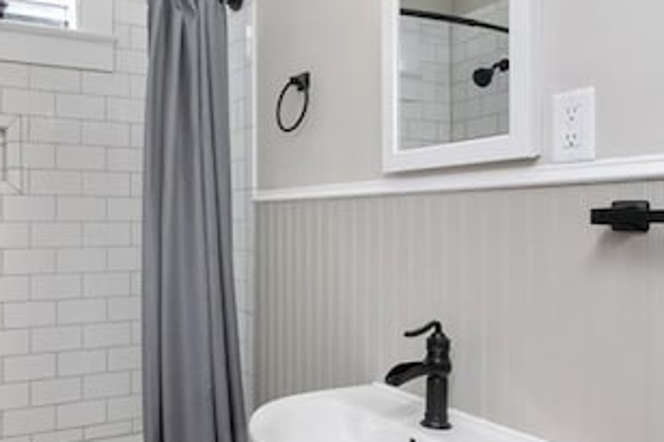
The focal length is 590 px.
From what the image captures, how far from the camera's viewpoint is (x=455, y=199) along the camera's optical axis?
133 cm

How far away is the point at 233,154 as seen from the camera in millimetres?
2174

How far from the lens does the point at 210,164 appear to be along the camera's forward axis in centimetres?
191

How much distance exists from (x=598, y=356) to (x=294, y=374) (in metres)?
0.97

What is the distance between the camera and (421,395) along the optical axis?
144 centimetres

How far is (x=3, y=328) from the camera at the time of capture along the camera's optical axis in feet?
6.99

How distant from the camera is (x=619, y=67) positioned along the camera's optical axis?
42.1 inches

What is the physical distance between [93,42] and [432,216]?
172cm

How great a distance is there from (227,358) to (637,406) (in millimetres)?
1197

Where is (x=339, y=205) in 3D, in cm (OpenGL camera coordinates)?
(1, 4, -167)

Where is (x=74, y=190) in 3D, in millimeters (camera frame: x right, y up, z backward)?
(-1069, 124, -2310)

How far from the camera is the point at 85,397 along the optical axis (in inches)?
90.9

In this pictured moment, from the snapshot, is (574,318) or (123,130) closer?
(574,318)

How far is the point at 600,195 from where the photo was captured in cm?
108

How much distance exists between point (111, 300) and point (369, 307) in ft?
4.38

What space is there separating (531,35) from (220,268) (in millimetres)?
1142

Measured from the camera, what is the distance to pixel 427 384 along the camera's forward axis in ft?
4.19

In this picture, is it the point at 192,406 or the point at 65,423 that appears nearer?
the point at 192,406

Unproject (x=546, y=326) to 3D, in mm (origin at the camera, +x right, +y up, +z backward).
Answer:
(378, -196, -1160)

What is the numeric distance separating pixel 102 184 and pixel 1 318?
68 cm

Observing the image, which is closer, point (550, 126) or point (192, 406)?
point (550, 126)

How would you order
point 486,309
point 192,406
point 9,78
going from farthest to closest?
point 9,78, point 192,406, point 486,309

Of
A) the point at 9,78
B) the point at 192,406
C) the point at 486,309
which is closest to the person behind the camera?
the point at 486,309
